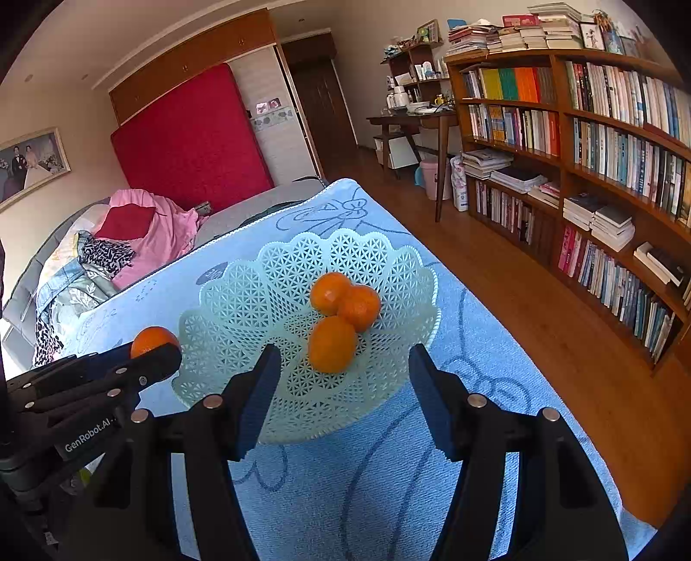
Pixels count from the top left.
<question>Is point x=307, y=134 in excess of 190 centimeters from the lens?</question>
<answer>Yes.</answer>
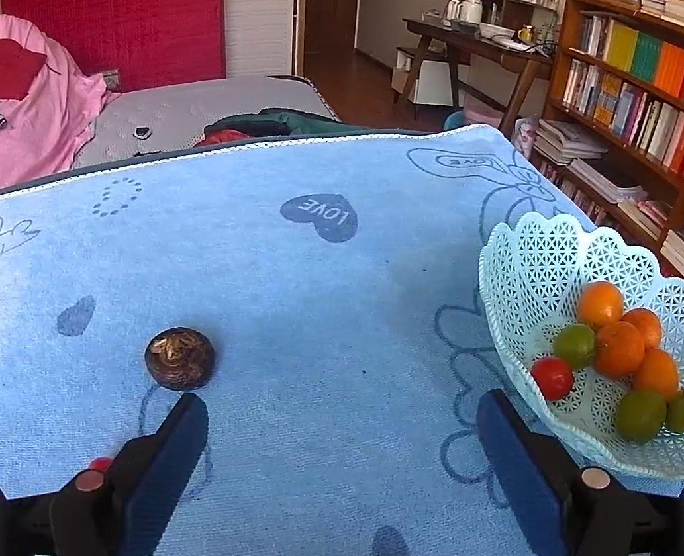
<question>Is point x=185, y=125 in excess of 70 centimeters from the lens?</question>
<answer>Yes.</answer>
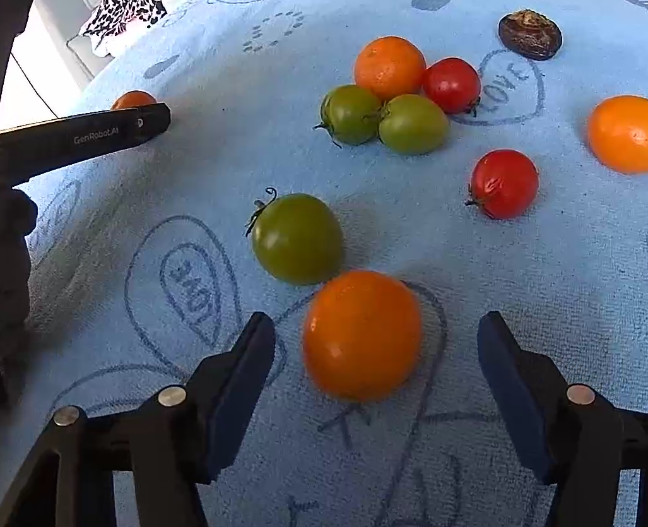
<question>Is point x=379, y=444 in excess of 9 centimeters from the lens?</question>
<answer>Yes.</answer>
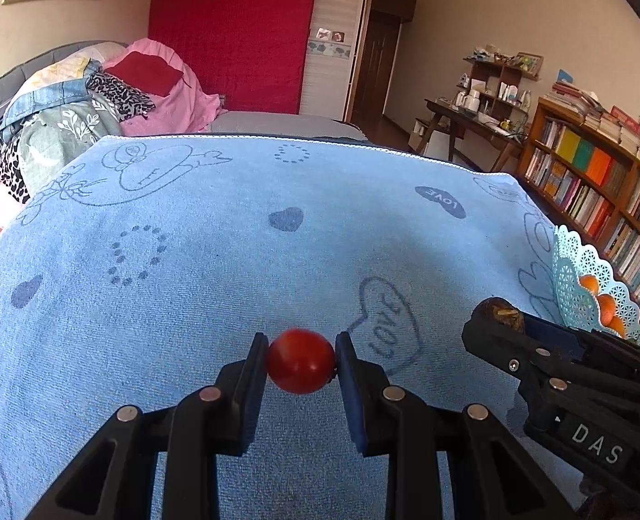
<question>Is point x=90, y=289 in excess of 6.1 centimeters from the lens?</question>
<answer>Yes.</answer>
